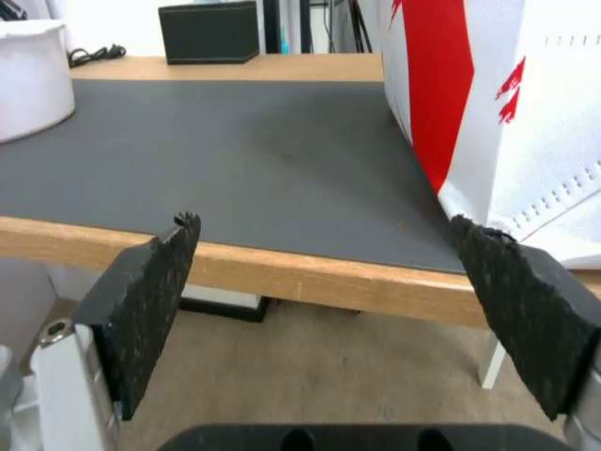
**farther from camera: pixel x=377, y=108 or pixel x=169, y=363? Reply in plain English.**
Out of pixel x=377, y=108 and pixel x=169, y=363, the one further from the camera is pixel x=169, y=363.

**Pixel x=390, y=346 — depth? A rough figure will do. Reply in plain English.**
Pixel x=390, y=346 sits 45 inches from the camera.

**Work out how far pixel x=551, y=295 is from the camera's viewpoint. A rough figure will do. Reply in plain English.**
Measured from the camera, pixel x=551, y=295 is 3 inches away.

